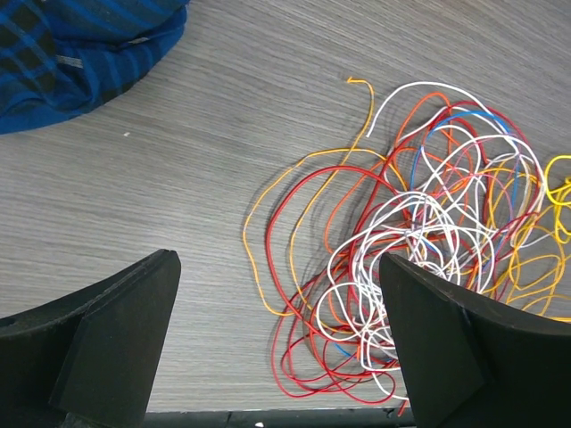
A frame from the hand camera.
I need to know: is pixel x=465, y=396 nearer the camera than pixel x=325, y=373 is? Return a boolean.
true

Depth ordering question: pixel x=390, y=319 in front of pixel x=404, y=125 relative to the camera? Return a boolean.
true

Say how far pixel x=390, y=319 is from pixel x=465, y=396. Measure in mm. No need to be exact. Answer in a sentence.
In the real scene, pixel x=390, y=319 and pixel x=465, y=396 are separated by 55 mm, point to point.

